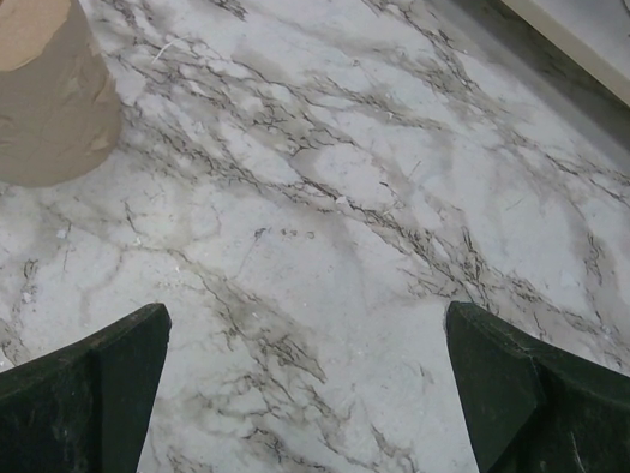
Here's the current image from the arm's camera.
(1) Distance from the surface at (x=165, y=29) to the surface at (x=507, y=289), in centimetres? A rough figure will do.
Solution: About 34cm.
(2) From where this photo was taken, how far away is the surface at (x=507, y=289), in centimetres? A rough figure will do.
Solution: About 33cm.
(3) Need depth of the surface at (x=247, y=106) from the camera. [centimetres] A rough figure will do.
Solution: About 38cm.
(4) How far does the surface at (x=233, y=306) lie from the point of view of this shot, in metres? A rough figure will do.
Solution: About 0.31m.
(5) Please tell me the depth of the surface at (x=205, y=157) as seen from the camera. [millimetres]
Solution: About 353mm.
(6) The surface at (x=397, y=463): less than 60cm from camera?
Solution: Yes.
